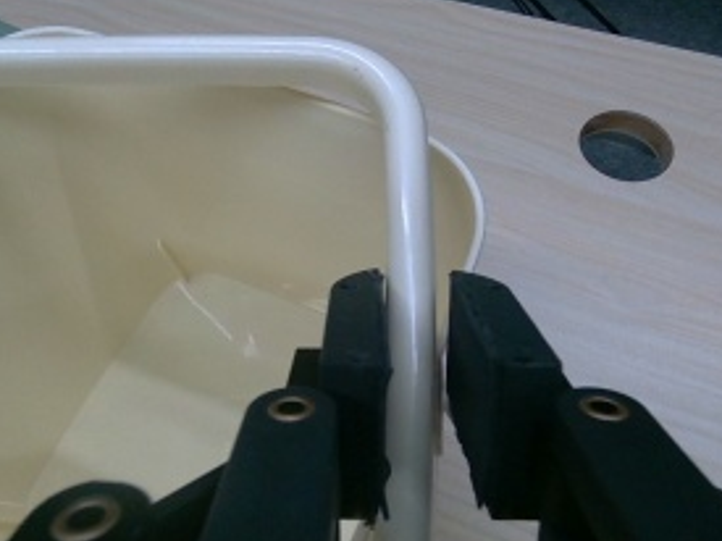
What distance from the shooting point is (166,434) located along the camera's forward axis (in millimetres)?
249

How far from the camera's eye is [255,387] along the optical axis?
257 millimetres

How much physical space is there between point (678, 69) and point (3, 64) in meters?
0.35

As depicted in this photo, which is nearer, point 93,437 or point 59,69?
point 59,69

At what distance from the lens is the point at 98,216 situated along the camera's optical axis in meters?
0.22

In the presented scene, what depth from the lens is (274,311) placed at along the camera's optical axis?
272 millimetres

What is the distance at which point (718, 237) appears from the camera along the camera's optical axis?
11.09 inches

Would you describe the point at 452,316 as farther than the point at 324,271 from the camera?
No

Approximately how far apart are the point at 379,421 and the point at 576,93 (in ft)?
1.02

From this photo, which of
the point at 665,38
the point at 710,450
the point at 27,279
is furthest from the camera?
the point at 665,38

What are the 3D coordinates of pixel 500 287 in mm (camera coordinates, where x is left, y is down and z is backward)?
(-23, 3, -94)

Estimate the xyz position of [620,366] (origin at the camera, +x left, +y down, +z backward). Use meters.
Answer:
(-0.117, 0.043, -0.254)

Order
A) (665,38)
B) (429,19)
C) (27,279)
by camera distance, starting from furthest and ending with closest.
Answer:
1. (665,38)
2. (429,19)
3. (27,279)

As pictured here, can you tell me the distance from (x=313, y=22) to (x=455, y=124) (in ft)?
0.41

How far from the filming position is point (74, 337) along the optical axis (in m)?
0.24

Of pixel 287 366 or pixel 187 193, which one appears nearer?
pixel 187 193

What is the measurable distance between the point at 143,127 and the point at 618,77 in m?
0.28

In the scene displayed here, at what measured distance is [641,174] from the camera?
30.7 centimetres

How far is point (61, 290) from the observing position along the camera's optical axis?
0.23 m

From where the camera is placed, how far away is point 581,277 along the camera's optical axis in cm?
27.7

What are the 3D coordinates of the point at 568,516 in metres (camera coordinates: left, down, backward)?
(-0.024, 0.028, -0.064)

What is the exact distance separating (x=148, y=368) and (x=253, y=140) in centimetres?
13.6
